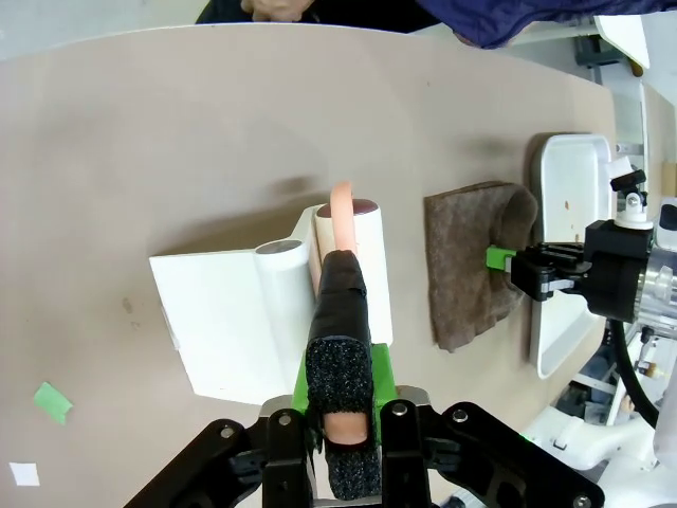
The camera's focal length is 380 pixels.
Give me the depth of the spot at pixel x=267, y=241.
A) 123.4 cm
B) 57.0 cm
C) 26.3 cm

C

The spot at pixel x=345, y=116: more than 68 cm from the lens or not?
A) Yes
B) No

B

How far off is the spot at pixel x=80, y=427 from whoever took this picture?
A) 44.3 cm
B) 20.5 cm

B

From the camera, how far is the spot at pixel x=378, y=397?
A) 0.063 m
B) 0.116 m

B

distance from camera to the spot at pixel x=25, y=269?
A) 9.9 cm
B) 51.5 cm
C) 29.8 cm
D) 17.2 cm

D

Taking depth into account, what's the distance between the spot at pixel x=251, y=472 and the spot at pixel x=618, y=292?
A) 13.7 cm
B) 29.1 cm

B

